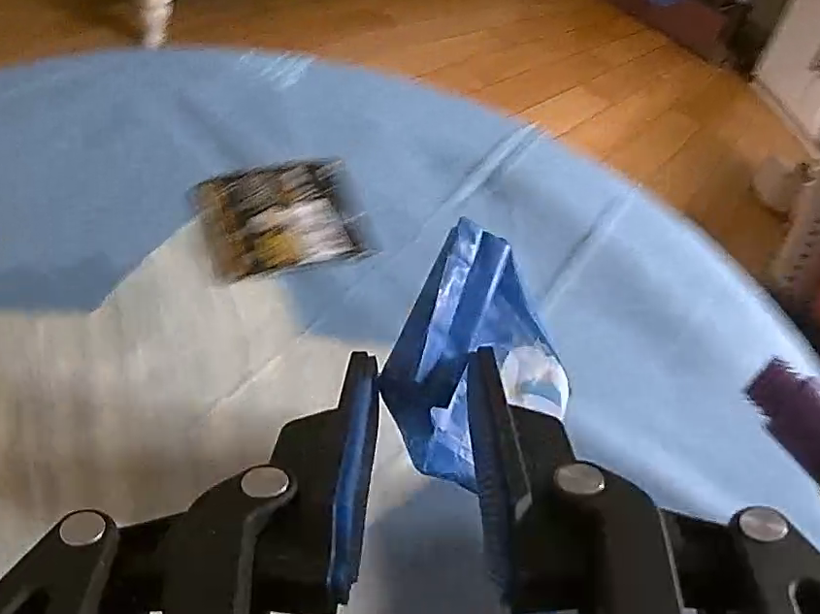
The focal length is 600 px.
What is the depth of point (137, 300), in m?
0.20
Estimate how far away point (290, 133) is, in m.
0.28
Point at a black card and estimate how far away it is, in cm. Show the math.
Position in the image: (282, 221)
Opposite edges: (202, 233), (347, 203)
Size in the image = sqrt((347 - 202)**2 + (233 - 203)**2) = 148 px
Physical size ~ 6.4 cm
Depth = focal length * physical size / size in the image = 600 * 6.4 / 148 = 25.9 cm
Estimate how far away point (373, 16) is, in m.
1.78
